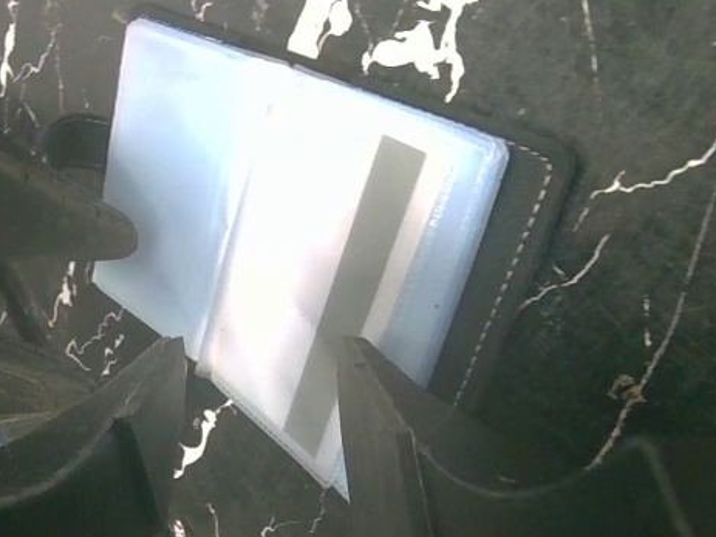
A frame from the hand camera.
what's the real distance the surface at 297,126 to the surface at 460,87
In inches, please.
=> Approx. 1.7 in
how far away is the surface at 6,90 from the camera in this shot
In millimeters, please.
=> Approx. 288 mm
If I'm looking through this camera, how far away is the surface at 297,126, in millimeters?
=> Approx. 172 mm
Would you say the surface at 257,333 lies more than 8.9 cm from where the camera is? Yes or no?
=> Yes
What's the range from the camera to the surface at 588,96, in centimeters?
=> Approx. 13.6 cm
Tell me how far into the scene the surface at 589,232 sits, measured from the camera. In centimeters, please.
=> Approx. 13.8 cm
